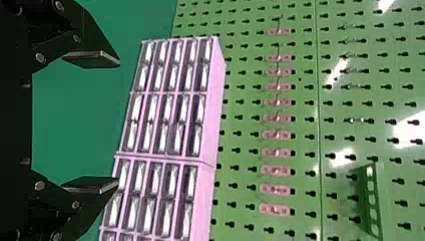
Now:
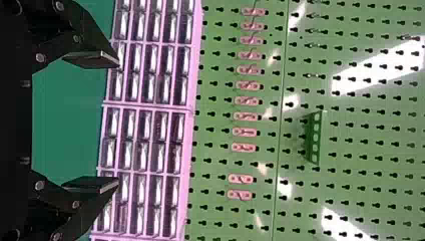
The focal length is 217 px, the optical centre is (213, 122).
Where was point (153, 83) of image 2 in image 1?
[166, 134]
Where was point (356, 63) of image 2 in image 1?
[415, 103]
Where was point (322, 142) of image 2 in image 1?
[382, 206]
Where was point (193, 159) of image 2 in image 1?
[214, 222]
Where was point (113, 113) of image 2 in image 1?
[124, 165]
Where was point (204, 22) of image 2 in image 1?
[227, 72]
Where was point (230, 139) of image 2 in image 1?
[257, 198]
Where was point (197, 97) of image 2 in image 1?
[219, 149]
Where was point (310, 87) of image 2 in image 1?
[355, 134]
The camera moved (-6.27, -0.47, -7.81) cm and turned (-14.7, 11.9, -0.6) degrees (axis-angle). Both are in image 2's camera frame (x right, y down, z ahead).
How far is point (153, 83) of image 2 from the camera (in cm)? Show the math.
Same point in image 1: (166, 134)
Lens distortion: small
Corrected for the turn = (166, 134) rotated by (14.7, -11.9, 0.6) degrees = (114, 76)
Parallax in x = 114 - 153 = -39 px
Pixels from centre = 114 - 213 = -99 px
Depth = (focal length * move right - pixels from centre * move ahead) / parallax = (217 * (-6.27) - (-99) * (-7.81)) / (-39) = (-1360.59 - 773.19) / (-39) = -2133.78 / (-39) = 54.7 cm
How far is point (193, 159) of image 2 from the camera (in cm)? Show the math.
Same point in image 1: (214, 222)
Lens distortion: small
Corrected for the turn = (214, 222) rotated by (14.7, -11.9, 0.6) degrees = (169, 161)
Parallax in x = 169 - 193 = -24 px
Pixels from centre = 169 - 213 = -44 px
Depth = (focal length * move right - pixels from centre * move ahead) / parallax = (217 * (-6.27) - (-44) * (-7.81)) / (-24) = (-1360.59 - 343.64) / (-24) = -1704.23 / (-24) = 71.0 cm
